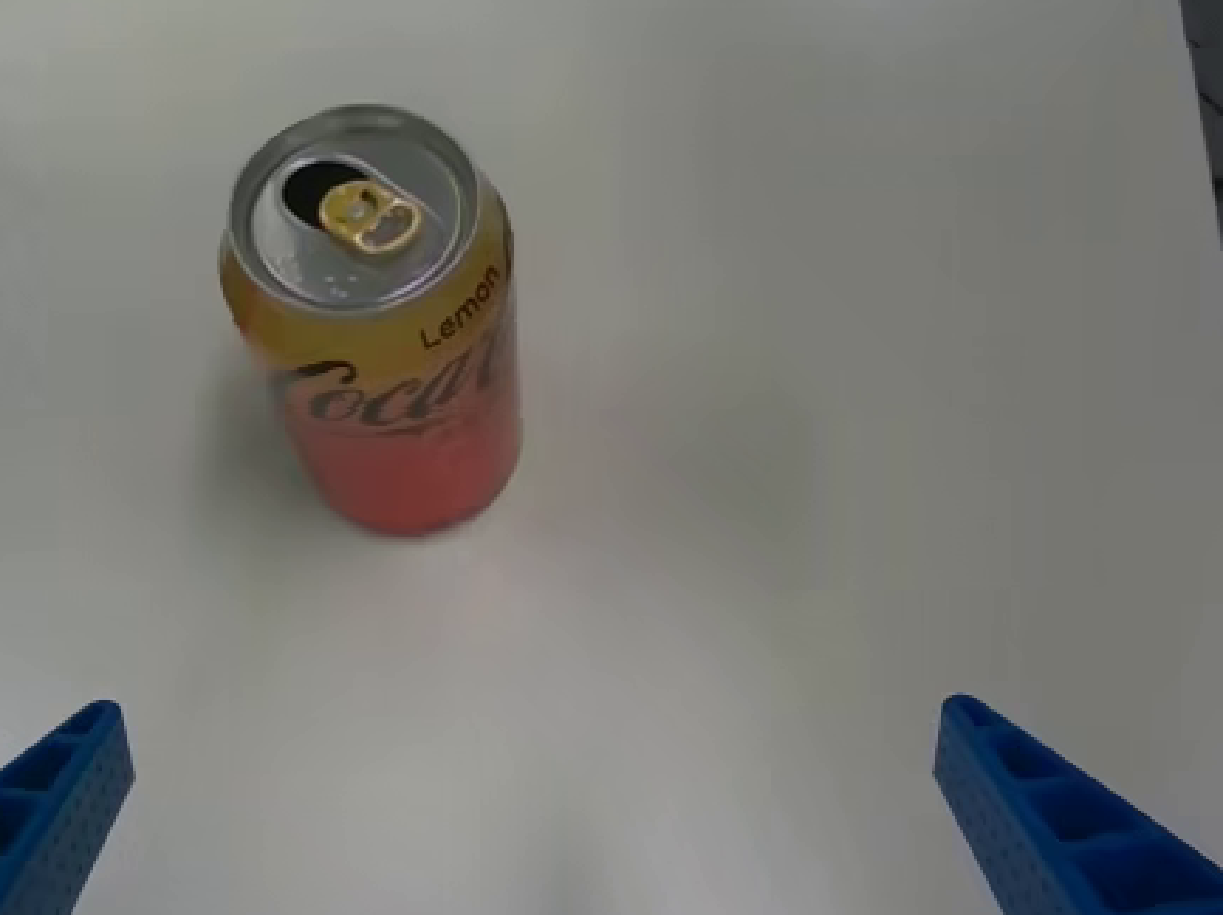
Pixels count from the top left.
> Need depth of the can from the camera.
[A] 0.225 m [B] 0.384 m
[A]
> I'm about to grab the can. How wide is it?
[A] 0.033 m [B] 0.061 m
[B]
